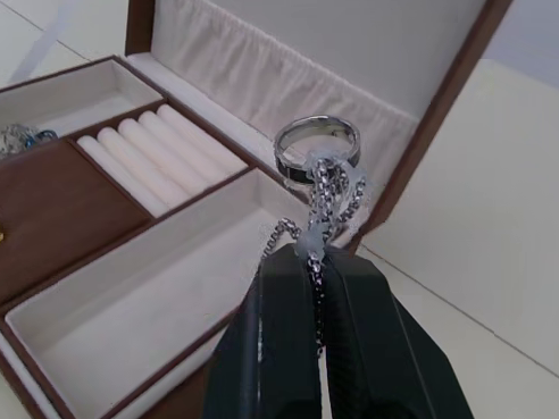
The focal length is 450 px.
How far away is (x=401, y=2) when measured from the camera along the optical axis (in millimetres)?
212

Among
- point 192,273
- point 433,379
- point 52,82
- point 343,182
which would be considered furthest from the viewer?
point 52,82

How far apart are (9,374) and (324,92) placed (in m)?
0.202

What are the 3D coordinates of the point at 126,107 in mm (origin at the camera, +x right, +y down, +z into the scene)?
(-109, -73, 318)

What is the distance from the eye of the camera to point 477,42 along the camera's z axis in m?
0.187

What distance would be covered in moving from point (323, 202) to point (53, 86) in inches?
10.22

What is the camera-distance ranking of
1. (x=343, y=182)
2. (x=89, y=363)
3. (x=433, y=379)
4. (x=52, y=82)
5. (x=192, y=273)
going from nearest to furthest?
(x=433, y=379)
(x=343, y=182)
(x=89, y=363)
(x=192, y=273)
(x=52, y=82)

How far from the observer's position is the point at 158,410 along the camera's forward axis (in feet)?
0.527

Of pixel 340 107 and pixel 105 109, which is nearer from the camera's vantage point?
pixel 340 107

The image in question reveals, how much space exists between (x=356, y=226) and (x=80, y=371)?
14.6 centimetres

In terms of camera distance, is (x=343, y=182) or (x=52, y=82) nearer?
(x=343, y=182)

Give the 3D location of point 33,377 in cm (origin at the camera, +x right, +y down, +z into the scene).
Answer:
(-8.9, 6.1, 15.8)

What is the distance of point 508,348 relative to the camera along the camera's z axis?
259 millimetres

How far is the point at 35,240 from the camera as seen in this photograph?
19.7 cm

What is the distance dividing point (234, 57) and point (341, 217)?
0.216 meters

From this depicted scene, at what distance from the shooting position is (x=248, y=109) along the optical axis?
0.294 metres

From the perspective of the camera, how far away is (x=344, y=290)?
74 millimetres

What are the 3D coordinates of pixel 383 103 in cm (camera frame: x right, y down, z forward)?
(5.4, -5.5, 23.4)

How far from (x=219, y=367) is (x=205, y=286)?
16.7 cm

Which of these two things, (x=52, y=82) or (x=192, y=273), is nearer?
(x=192, y=273)

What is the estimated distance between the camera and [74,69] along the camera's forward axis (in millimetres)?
299

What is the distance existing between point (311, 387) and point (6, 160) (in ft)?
0.747

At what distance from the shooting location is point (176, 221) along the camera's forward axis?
0.227 m
